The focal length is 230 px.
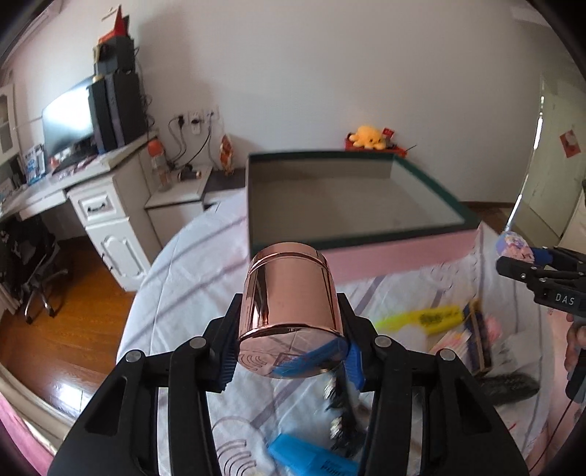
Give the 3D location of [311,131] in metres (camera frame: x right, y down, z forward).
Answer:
(0.133, -0.634, 1.199)

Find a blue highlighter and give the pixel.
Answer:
[311, 461]

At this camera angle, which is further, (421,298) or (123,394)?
(421,298)

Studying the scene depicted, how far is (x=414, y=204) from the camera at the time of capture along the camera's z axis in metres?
0.335

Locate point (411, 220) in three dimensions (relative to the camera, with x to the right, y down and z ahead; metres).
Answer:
(0.180, -0.030, 0.296)

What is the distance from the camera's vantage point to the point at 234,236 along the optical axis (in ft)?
0.902

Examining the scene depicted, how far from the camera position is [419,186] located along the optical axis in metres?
0.327

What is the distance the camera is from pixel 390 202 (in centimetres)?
33.6

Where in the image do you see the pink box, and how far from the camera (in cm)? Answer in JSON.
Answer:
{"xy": [385, 253], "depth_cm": 20.2}

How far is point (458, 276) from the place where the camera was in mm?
216

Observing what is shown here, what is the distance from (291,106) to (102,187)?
102.1cm

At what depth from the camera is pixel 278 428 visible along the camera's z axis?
0.115 meters

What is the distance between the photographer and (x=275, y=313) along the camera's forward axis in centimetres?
7.8

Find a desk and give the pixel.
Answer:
[92, 198]

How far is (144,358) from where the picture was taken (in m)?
0.062

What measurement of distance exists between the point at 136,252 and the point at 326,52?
1.419 m

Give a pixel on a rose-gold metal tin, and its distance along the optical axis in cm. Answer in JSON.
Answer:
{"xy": [291, 304], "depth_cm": 8.2}

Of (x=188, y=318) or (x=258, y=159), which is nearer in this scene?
(x=188, y=318)

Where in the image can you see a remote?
[509,388]

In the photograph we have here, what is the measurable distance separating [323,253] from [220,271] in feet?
0.366

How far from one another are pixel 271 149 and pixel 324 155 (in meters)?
0.962

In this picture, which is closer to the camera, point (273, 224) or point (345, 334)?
point (345, 334)
